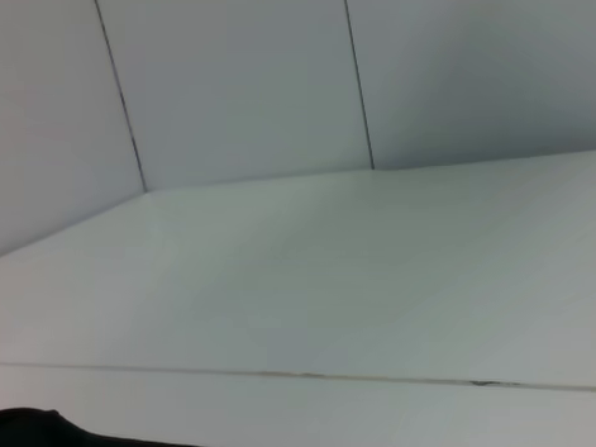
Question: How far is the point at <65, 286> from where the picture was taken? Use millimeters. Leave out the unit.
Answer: 832

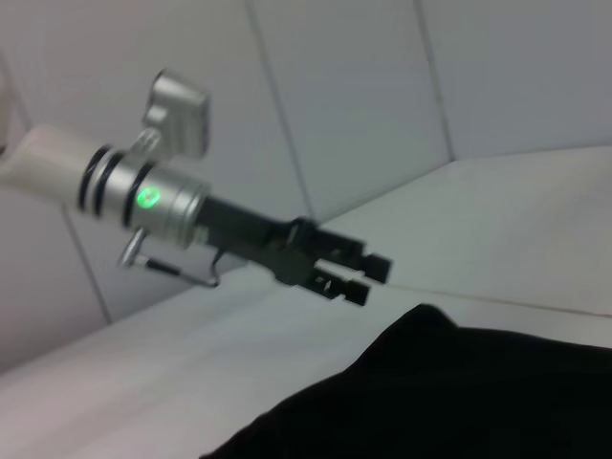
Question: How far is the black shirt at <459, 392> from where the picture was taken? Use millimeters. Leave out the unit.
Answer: 421

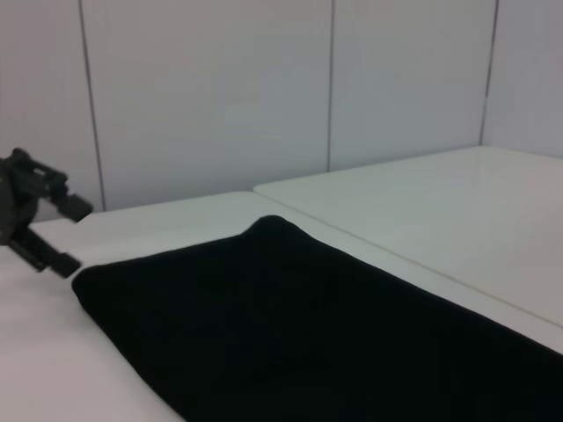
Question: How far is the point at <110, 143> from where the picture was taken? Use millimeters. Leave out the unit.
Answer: 801

